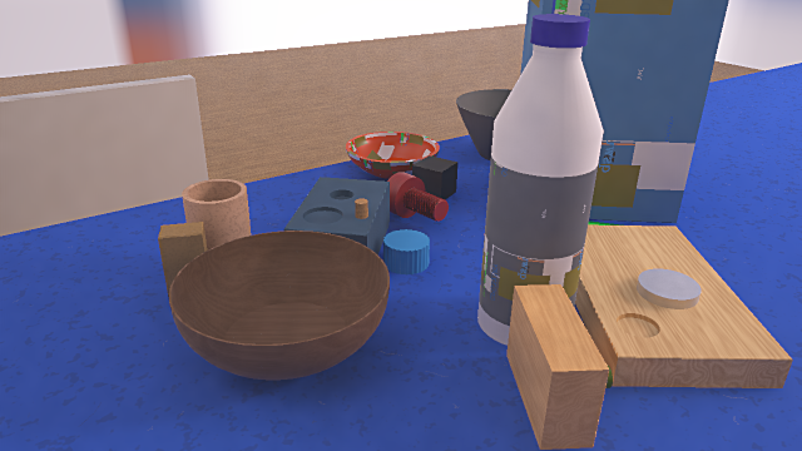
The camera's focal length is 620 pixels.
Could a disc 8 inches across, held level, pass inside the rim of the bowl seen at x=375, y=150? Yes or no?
No

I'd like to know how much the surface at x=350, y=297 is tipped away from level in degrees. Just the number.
45

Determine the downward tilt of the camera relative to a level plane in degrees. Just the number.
26

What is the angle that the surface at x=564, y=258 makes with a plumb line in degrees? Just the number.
0

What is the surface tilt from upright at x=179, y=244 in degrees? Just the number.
0

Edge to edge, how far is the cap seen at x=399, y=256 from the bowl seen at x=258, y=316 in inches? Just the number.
2

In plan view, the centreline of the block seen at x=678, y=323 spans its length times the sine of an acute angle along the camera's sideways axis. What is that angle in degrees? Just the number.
0

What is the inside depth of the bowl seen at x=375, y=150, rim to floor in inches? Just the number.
1

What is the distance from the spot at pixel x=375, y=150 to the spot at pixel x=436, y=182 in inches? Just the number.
5

